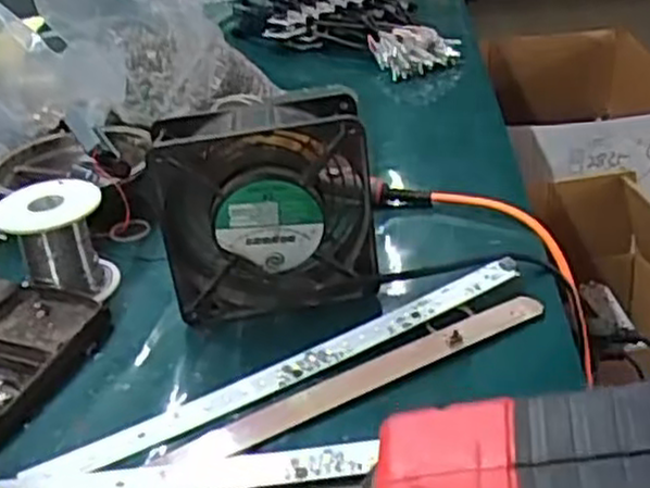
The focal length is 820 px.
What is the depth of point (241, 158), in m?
0.46
